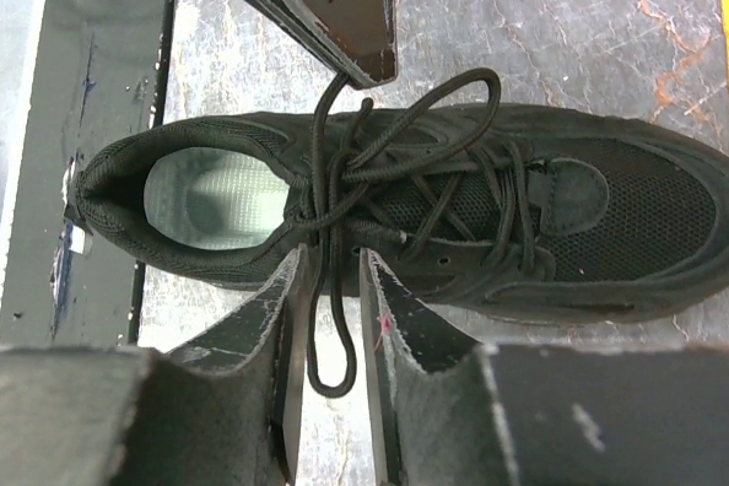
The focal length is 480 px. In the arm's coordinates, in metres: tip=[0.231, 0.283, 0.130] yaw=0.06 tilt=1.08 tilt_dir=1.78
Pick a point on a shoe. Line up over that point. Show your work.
Shoe: pixel (512, 211)
Where the gripper would land: (346, 269)
Offset right in the picture: about 0.056 m
Offset up in the picture: about 0.019 m
Picture right, in the arm's axes = (cos(yaw), sin(yaw)) = (cos(0.06), sin(0.06)) = (0.998, 0.060)
Picture up, in the arm's axes = (-sin(yaw), cos(yaw)) = (-0.060, 0.998)
Move = offset right * picture right + offset up * picture up = 0.056 * (0.998, 0.060) + 0.019 * (-0.060, 0.998) = (0.055, 0.022) m
New position = tip + move = (0.231, 0.283) + (0.055, 0.022) = (0.286, 0.305) m
Length of the move = sqrt(0.055^2 + 0.022^2) = 0.059 m
Lined up already (within 0.02 m)? 0.059 >= 0.02, so no
